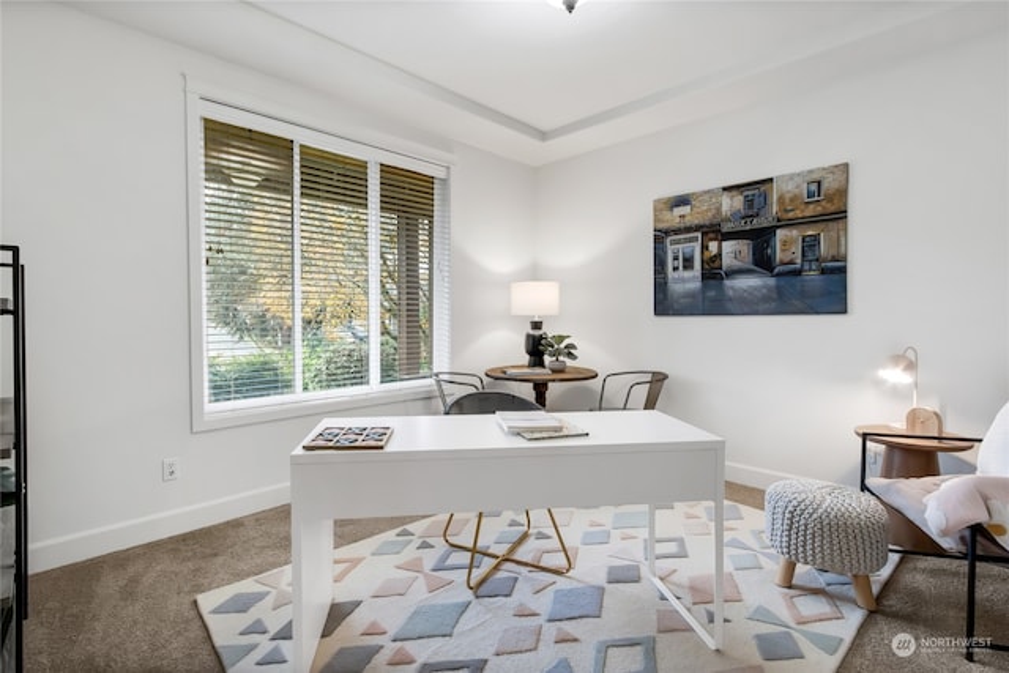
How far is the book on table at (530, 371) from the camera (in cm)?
389.8
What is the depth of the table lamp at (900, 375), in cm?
271.7
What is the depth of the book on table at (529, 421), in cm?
182.4
